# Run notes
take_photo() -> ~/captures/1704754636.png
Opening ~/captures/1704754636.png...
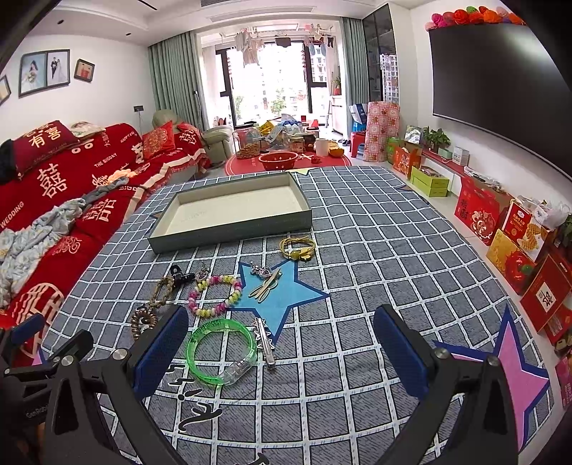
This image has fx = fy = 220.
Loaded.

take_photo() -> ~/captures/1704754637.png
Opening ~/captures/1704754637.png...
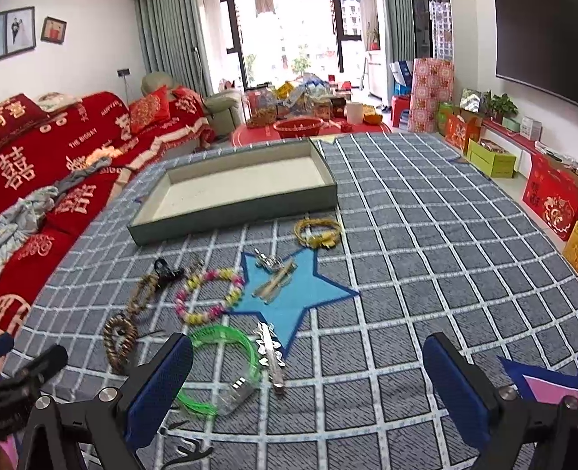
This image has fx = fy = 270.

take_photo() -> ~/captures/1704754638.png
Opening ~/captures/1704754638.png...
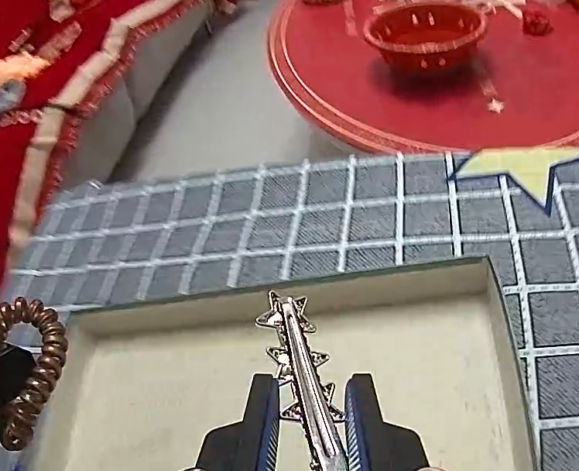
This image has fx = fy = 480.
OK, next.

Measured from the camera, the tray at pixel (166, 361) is 30.6 cm away.
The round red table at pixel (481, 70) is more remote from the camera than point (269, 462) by 53.7 cm.
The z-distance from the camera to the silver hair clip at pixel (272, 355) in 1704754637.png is 19.0 cm.
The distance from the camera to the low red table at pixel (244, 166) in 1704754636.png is 114.3 cm.
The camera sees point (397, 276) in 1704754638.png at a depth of 26.7 cm.
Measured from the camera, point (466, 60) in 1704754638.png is 59.9 cm away.
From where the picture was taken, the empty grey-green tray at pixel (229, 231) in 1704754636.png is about 35.2 cm away.
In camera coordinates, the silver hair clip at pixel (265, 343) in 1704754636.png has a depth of 20.3 cm.
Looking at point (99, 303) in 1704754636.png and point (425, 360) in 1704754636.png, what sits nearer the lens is point (425, 360) in 1704754636.png.
